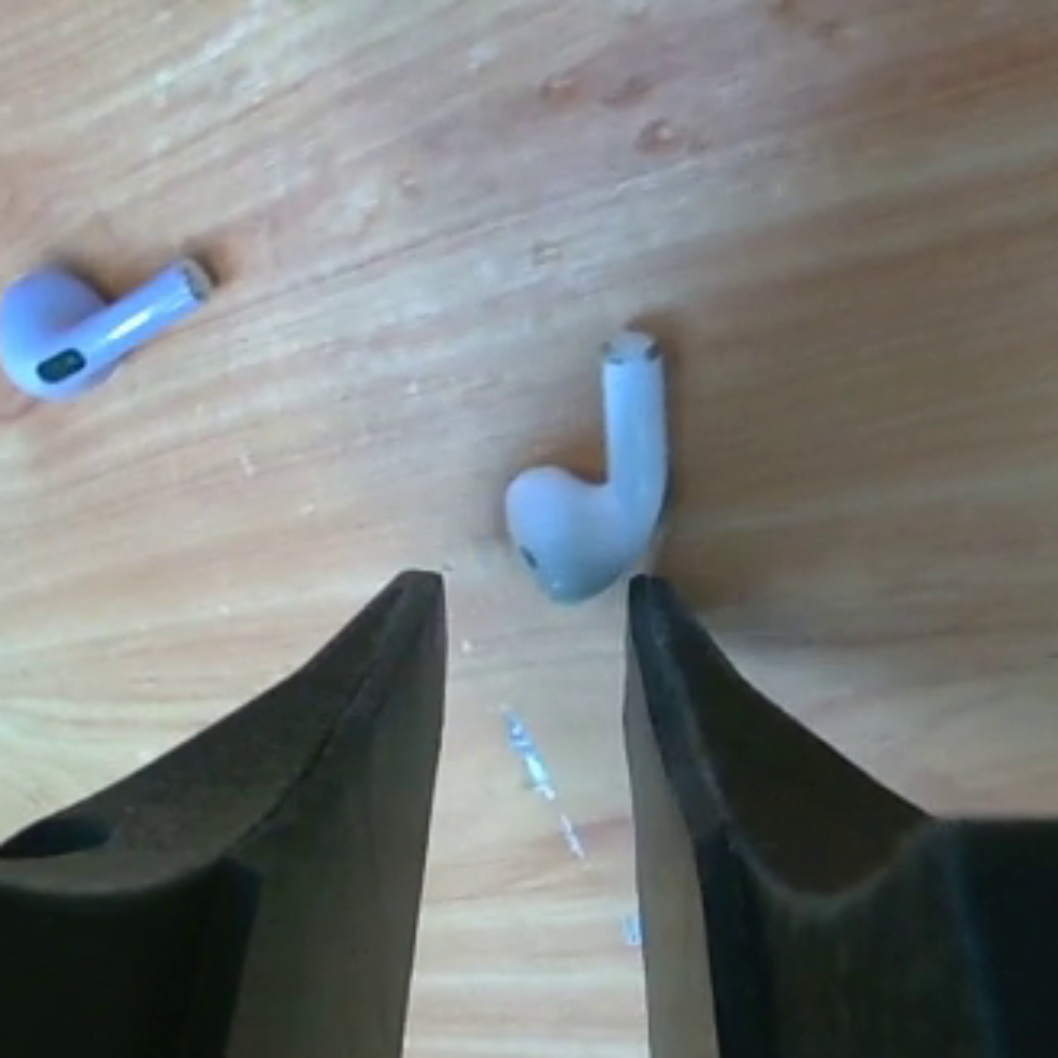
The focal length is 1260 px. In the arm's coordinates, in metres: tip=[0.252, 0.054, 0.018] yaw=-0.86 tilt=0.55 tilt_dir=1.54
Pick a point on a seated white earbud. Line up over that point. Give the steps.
Seated white earbud: pixel (578, 533)
Going straight down, the gripper lands at: (546, 595)
Offset right in the image ≈ 0.004 m
Offset up in the image ≈ 0.010 m
Image right, in the arm's axes = (cos(yaw), sin(yaw)) = (cos(-0.86), sin(-0.86)) = (0.652, -0.758)
Image up, in the arm's axes = (-sin(yaw), cos(yaw)) = (0.758, 0.652)
Move = offset right * image right + offset up * image up = 0.004 * (0.652, -0.758) + 0.010 * (0.758, 0.652) = (0.010, 0.003) m
Goal = tip + move = (0.252, 0.054) + (0.010, 0.003) = (0.262, 0.057) m
Distance to move = sqrt(0.010^2 + 0.003^2) = 0.010 m
Lined up to begin with (within 0.02 m)? 0.010 < 0.02, so yes
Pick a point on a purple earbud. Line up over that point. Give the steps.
Purple earbud: pixel (62, 333)
Going straight down, the gripper lands at: (546, 595)
Offset right in the image ≈ -0.064 m
Offset up in the image ≈ 0.025 m
Image right, in the arm's axes = (cos(yaw), sin(yaw)) = (cos(-0.86), sin(-0.86)) = (0.652, -0.758)
Image up, in the arm's axes = (-sin(yaw), cos(yaw)) = (0.758, 0.652)
Move = offset right * image right + offset up * image up = -0.064 * (0.652, -0.758) + 0.025 * (0.758, 0.652) = (-0.023, 0.065) m
Goal = tip + move = (0.252, 0.054) + (-0.023, 0.065) = (0.229, 0.119) m
Distance to move = sqrt((-0.023)^2 + 0.065^2) = 0.069 m
Lined up to begin with (within 0.02 m)? 0.069 >= 0.02, so no
